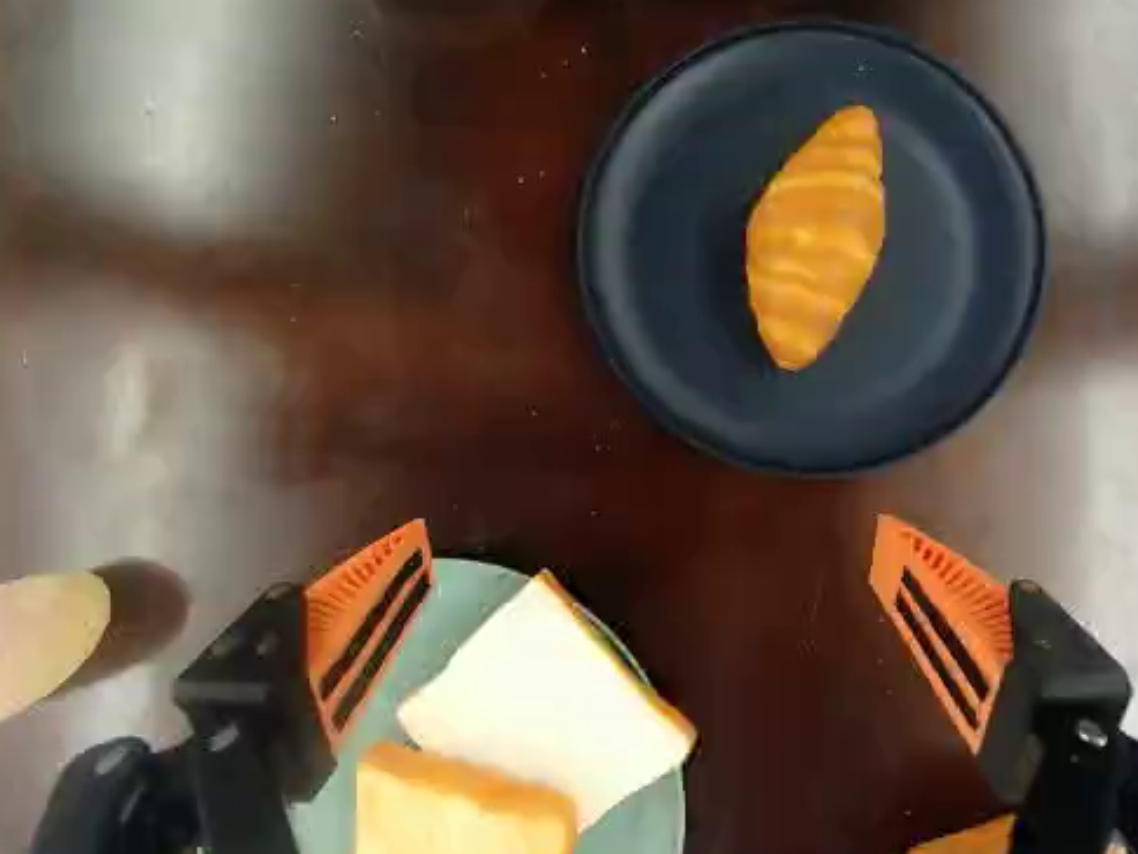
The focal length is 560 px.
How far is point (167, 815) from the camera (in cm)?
10.4
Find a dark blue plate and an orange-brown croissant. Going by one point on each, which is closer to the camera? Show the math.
Dark blue plate: pixel (927, 343), depth ≈ 31.4 cm
Orange-brown croissant: pixel (813, 242), depth ≈ 27.8 cm
Depths: 27.8 < 31.4
Answer: orange-brown croissant
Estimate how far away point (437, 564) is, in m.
0.30
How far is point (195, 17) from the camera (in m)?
0.34
